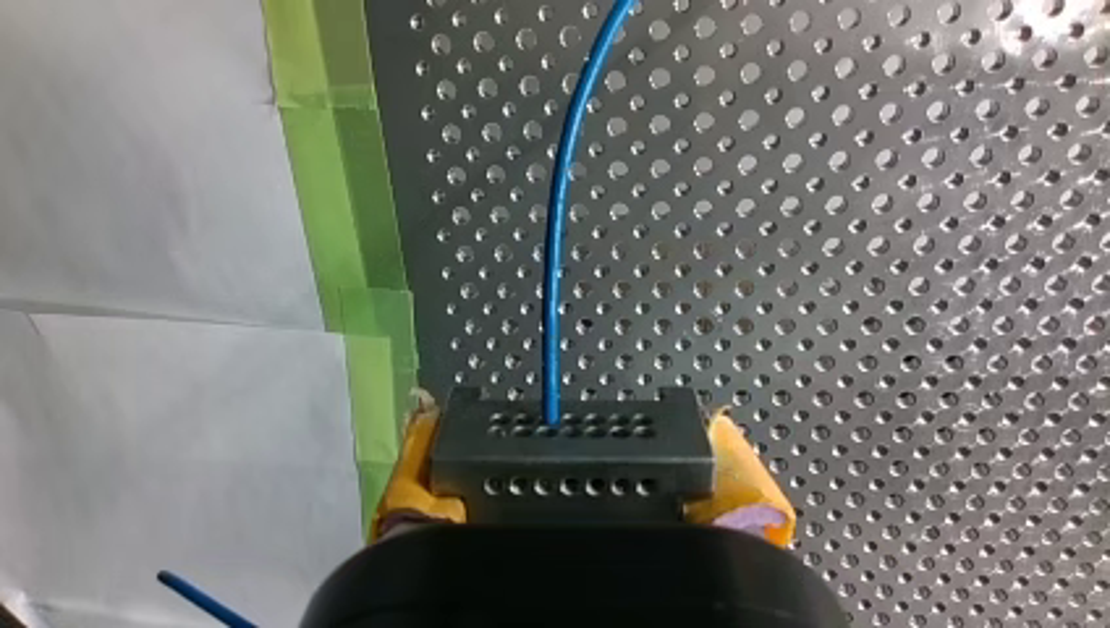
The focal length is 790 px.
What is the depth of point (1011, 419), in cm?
39.8
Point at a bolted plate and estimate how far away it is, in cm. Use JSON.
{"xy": [839, 239], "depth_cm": 37.7}
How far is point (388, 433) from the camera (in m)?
0.451
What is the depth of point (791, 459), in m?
0.420
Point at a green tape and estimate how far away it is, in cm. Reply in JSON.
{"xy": [325, 98], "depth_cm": 38.2}
